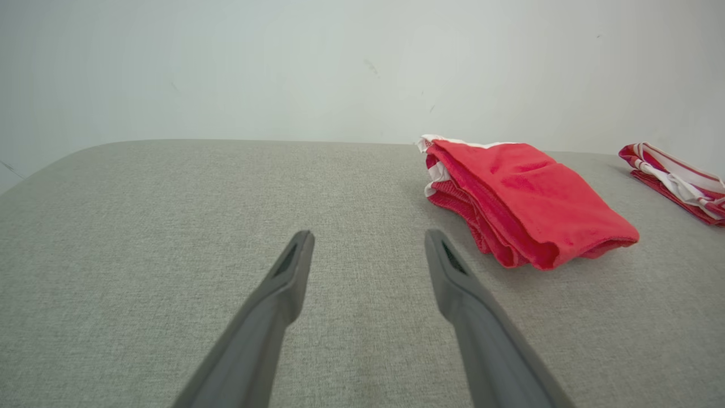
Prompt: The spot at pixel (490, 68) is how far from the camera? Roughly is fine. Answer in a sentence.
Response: From the viewpoint of this photo, the spot at pixel (490, 68) is 64 centimetres away.

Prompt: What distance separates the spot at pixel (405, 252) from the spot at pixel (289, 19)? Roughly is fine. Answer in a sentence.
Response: The straight-line distance between the spot at pixel (405, 252) and the spot at pixel (289, 19) is 54 centimetres.

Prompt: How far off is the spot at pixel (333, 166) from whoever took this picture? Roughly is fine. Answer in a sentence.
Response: Along the camera's viewing axis, the spot at pixel (333, 166) is 34 centimetres out.

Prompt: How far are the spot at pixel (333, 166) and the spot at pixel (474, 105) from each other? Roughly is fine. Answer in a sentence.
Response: The 3D distance between the spot at pixel (333, 166) and the spot at pixel (474, 105) comes to 51 centimetres.

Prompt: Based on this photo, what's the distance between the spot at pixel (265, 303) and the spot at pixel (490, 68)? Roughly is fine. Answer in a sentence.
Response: A string stretched from the spot at pixel (265, 303) to the spot at pixel (490, 68) would measure 73 centimetres.

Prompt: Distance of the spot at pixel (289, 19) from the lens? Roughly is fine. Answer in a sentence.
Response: Looking through the camera, the spot at pixel (289, 19) is about 54 centimetres away.

